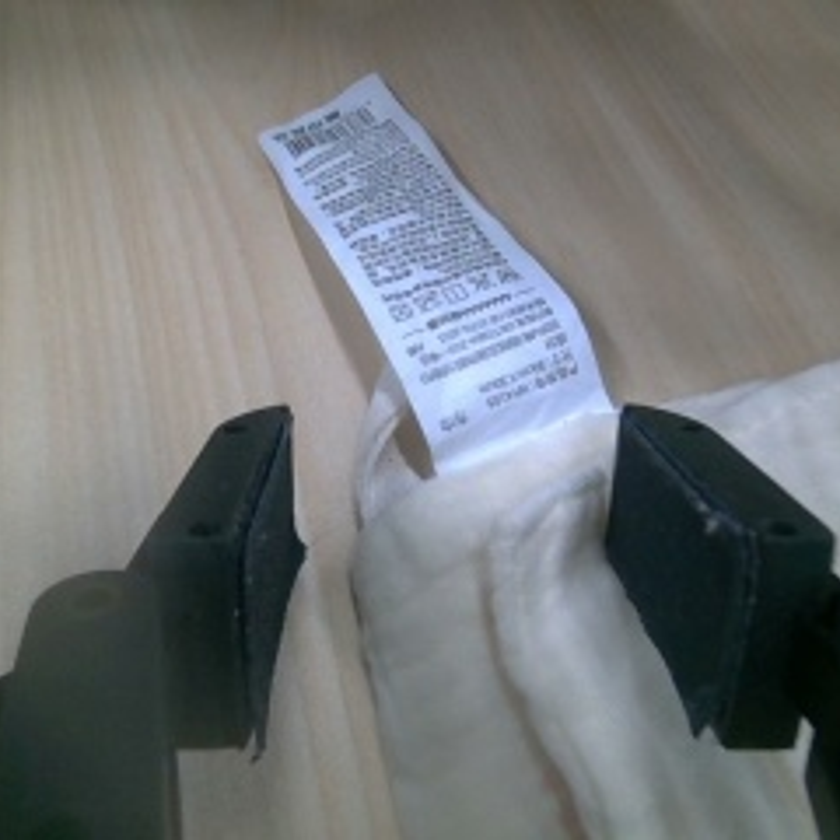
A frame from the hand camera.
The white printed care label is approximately 29mm in width.
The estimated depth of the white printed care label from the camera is 126mm.
